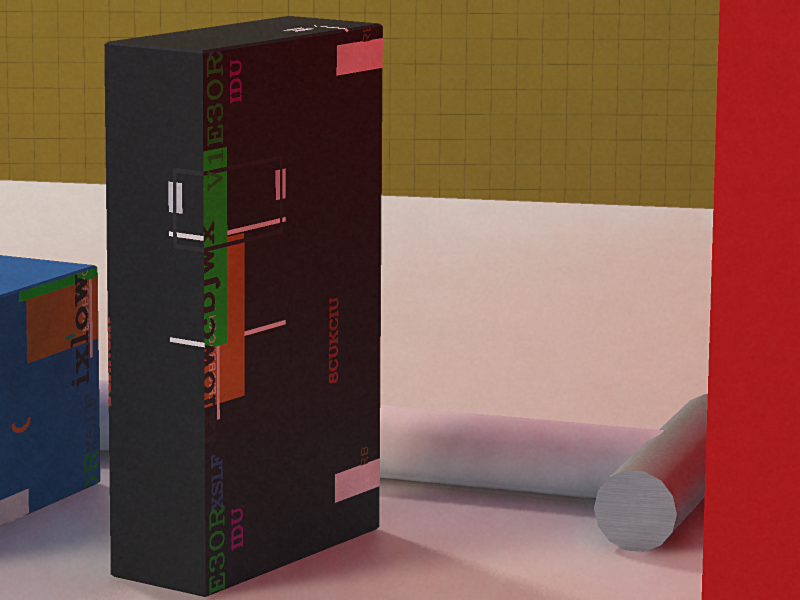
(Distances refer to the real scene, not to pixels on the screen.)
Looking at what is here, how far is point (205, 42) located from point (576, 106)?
9.559 feet

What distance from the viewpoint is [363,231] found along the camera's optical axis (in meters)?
0.928

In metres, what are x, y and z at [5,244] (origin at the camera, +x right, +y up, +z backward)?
(-0.193, 0.027, -1.440)

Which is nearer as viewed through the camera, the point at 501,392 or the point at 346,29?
the point at 346,29

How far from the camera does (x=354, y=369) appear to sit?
93.3 centimetres

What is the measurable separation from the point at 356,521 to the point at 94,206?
633mm

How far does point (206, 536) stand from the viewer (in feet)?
2.882

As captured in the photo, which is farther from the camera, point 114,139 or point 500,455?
point 500,455

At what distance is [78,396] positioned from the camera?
3.248 feet

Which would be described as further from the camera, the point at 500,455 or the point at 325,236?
the point at 500,455

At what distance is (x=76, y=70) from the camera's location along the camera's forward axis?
12.239 ft

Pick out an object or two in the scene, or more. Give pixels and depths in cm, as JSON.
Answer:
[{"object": "box", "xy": [242, 297], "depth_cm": 87.9}]

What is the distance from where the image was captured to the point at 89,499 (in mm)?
989

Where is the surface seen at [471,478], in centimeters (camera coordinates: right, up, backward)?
(2.4, -6.0, -99.6)

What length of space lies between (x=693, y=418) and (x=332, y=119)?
0.584ft

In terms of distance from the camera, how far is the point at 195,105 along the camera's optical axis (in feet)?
2.800

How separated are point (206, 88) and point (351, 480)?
153mm

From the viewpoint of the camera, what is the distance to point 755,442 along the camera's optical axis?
21.11 inches
